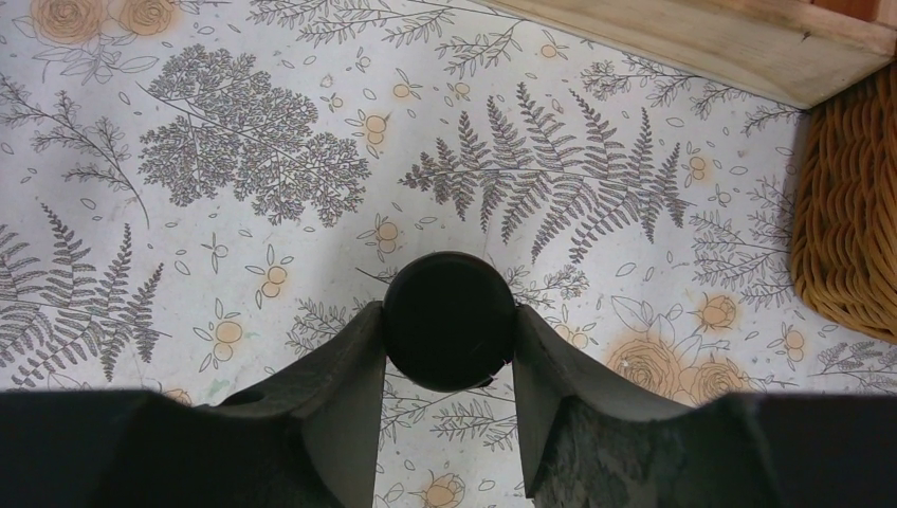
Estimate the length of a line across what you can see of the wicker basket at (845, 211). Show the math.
Actual size ≈ 12.5 cm
Opposite edges: (844, 92), (844, 325)
Size in the image = 325 − 92 = 233 px
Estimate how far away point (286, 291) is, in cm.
23.3
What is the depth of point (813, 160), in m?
0.25
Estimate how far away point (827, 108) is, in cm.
25.3
